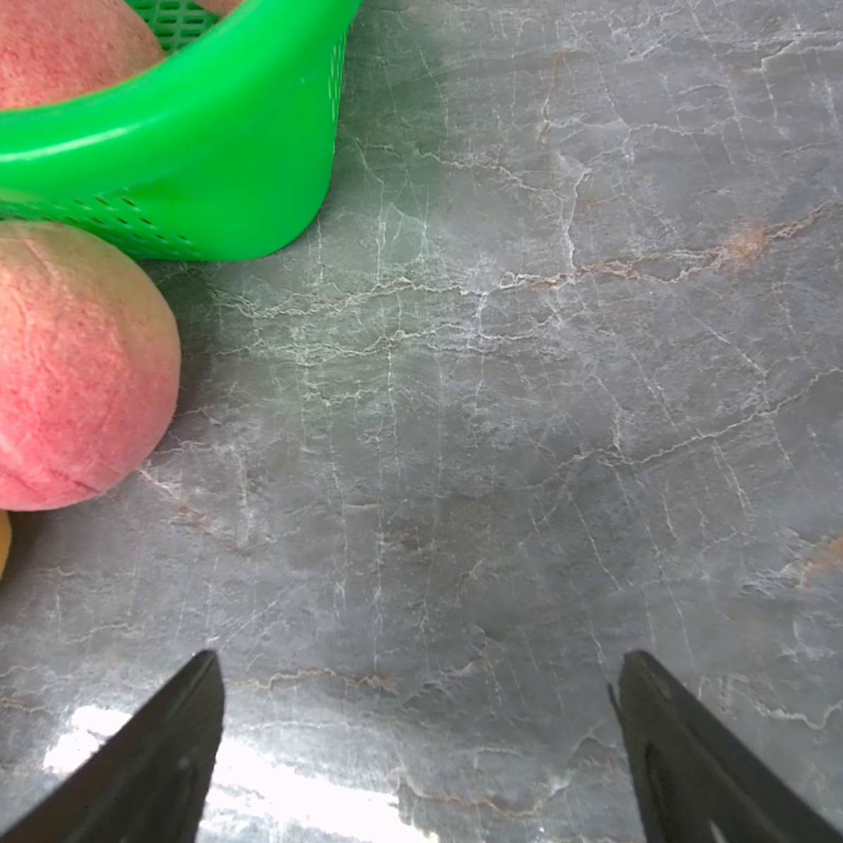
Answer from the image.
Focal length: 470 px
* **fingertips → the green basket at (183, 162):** 10.3 centimeters.
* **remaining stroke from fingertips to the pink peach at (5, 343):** 4.2 centimeters.
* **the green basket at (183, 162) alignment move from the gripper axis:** Left 4.3 centimeters; up 8.7 centimeters.
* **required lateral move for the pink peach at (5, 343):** Left.
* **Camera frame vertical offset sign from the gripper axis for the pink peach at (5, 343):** Up.
